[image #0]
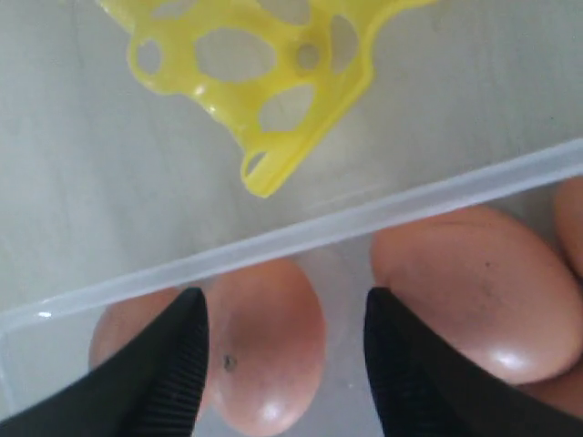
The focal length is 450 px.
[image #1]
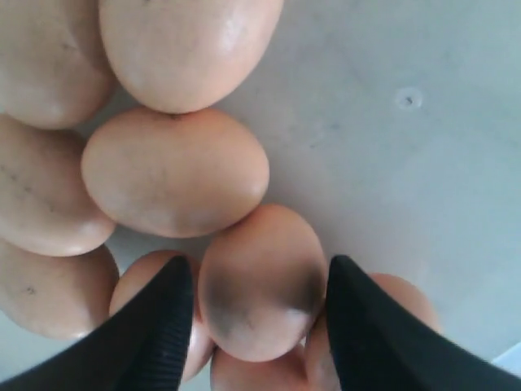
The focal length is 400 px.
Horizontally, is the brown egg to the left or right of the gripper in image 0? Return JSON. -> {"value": "right"}
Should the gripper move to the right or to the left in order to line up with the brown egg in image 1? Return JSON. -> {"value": "left"}
